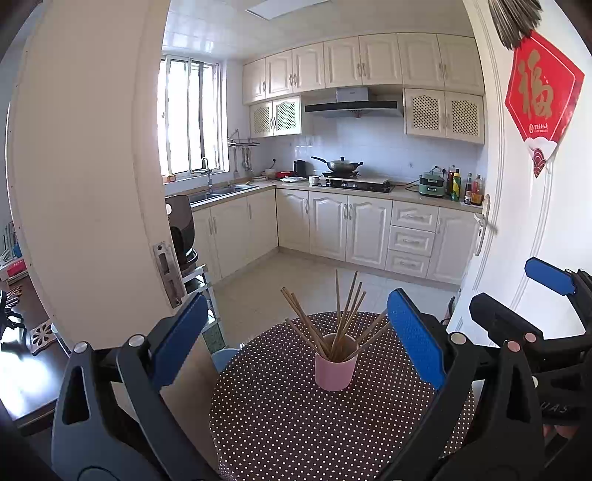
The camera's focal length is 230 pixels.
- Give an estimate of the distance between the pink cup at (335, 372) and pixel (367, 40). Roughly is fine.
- 7 feet
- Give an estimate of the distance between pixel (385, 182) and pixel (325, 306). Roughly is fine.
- 4 feet
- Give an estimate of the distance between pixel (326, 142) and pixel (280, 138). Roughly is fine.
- 2 feet
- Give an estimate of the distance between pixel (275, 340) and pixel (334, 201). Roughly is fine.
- 5 feet
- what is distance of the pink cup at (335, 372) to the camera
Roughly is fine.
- 1 foot
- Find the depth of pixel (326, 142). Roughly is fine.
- 8 feet
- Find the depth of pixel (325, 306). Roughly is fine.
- 5 feet
